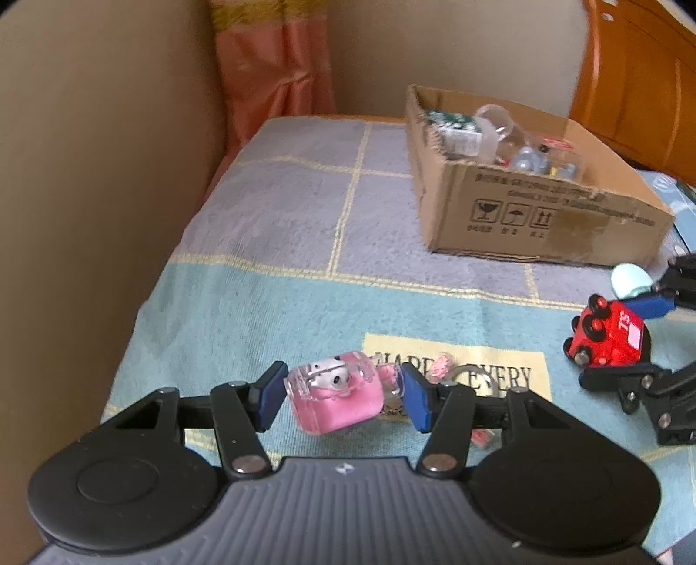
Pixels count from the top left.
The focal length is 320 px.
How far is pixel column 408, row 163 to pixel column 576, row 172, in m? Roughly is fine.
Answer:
0.18 m
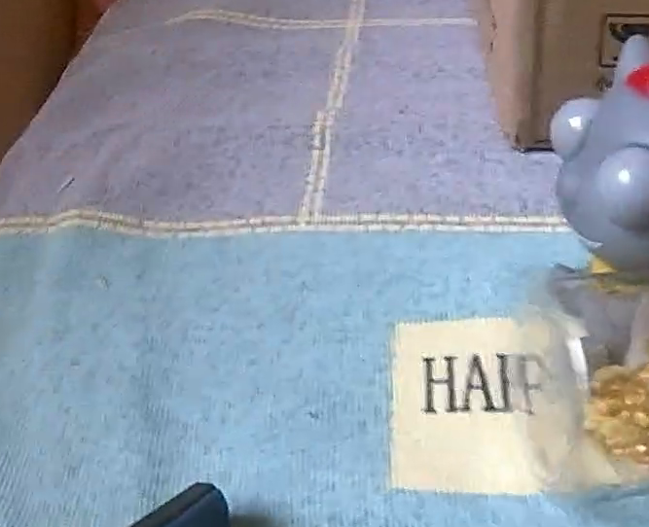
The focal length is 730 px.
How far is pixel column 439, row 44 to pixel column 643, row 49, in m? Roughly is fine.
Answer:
0.16 m
